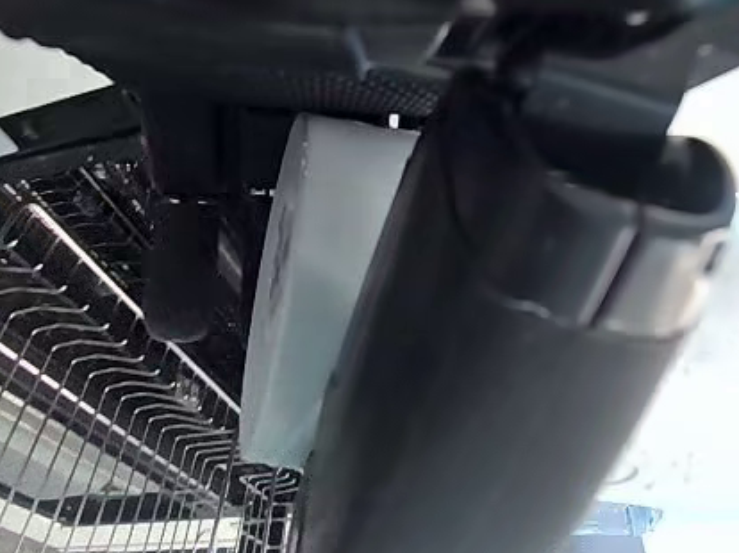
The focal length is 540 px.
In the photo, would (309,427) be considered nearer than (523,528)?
No

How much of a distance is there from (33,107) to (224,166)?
0.505 feet

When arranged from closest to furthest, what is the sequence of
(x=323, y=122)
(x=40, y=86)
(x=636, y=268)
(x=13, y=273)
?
(x=636, y=268) < (x=323, y=122) < (x=40, y=86) < (x=13, y=273)

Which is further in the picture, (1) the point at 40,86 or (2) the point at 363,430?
(1) the point at 40,86

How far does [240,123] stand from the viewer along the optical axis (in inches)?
4.77

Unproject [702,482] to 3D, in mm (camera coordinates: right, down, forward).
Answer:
(64, 39, 108)

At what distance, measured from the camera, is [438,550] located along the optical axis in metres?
0.068

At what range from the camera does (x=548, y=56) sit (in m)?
0.051

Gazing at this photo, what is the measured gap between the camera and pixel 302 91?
0.317 ft

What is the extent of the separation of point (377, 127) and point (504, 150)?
55mm

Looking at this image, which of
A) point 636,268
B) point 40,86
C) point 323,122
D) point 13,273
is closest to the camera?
point 636,268

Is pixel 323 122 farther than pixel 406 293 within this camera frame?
Yes

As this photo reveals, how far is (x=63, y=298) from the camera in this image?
351 mm

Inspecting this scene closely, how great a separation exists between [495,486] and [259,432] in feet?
0.182

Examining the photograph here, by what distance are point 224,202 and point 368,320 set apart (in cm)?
8.5

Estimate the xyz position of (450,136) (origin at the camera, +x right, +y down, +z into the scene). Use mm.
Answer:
(8, -15, 56)

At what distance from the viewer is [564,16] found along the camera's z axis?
0.172 ft

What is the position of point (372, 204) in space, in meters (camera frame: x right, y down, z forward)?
(0.000, -0.013, 0.095)

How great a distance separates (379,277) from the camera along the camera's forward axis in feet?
0.213

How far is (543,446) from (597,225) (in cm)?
2.5

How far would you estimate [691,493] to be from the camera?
110mm

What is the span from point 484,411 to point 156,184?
0.108 metres

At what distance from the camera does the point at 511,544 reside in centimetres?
6.8
